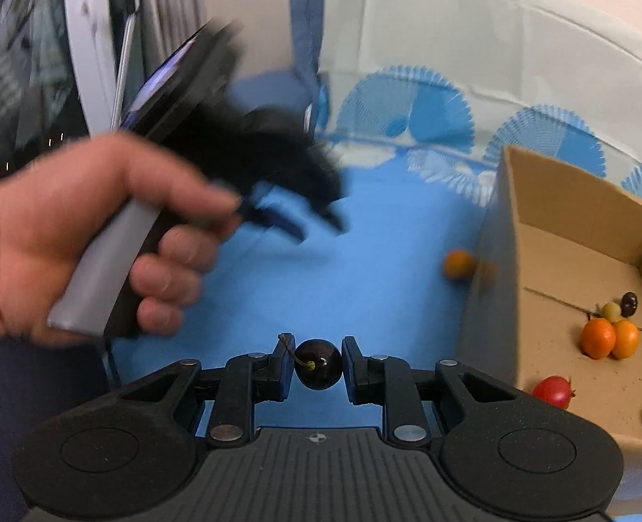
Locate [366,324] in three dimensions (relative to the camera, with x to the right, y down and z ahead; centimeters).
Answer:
(4.1, 5.7, 27.6)

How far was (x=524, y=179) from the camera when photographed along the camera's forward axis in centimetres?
31.8

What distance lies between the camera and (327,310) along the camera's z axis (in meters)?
0.290

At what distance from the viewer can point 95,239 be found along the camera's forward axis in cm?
9.9

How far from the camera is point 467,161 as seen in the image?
0.526 meters

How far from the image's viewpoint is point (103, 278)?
96mm

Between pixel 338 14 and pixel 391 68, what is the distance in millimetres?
171

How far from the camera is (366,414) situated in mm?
212

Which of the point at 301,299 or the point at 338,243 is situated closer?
the point at 301,299

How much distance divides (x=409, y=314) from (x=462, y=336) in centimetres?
5.6

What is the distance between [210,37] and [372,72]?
0.482 m

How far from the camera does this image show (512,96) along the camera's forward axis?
0.429m

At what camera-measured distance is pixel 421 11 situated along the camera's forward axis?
42.3 centimetres

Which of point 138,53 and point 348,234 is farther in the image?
point 138,53

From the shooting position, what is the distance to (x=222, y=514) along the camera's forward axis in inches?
1.33

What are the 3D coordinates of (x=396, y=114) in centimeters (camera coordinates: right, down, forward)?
(14.4, -28.2, 53.9)

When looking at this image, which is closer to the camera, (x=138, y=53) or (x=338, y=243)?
(x=338, y=243)

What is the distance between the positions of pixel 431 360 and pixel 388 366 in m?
0.177

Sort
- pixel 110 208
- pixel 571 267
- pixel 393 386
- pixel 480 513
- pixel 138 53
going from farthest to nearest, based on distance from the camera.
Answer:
pixel 138 53
pixel 571 267
pixel 110 208
pixel 393 386
pixel 480 513

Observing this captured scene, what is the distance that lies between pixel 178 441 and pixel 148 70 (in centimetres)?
88.6

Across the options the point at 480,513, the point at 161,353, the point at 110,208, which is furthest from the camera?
the point at 161,353

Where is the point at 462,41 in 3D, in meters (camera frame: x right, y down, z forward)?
(0.260, -0.405, 0.423)

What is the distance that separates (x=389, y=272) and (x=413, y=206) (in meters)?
0.144
